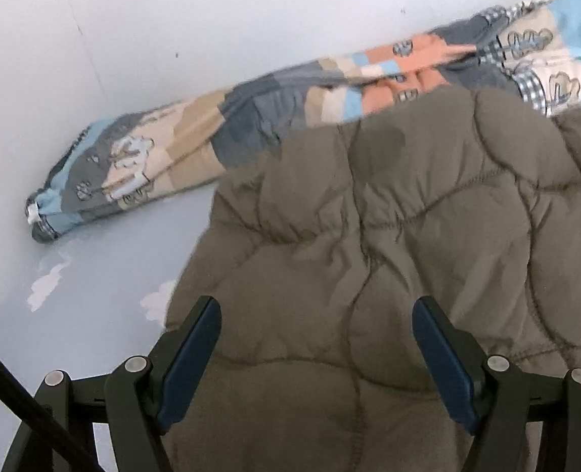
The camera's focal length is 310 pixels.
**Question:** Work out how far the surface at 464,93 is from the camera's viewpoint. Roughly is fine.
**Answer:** 172 millimeters

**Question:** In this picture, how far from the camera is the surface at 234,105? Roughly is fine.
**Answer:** 529 millimeters

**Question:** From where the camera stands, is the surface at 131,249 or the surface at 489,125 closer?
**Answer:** The surface at 489,125

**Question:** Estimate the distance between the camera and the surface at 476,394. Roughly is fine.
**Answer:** 61 millimeters

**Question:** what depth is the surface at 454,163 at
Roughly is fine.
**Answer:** 157 millimeters

